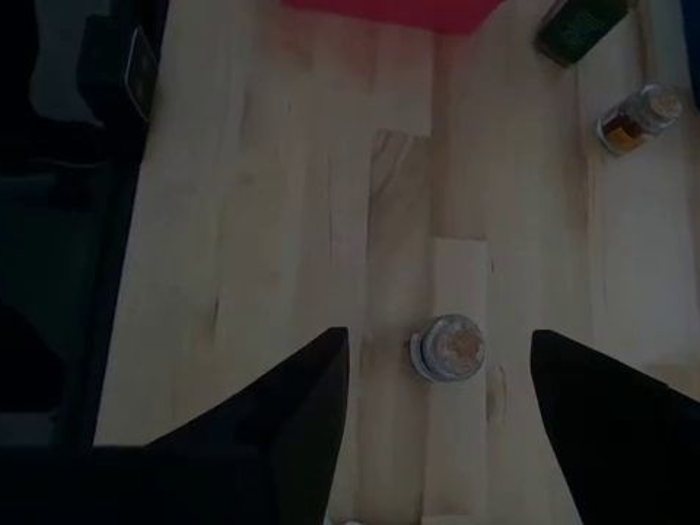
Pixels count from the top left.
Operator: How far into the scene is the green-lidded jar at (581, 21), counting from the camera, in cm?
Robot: ~36.6 cm
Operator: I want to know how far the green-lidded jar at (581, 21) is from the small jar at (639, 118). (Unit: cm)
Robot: ~8.9 cm
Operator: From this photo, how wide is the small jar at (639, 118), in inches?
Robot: ~1.5 in
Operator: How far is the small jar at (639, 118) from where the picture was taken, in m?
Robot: ~0.372 m
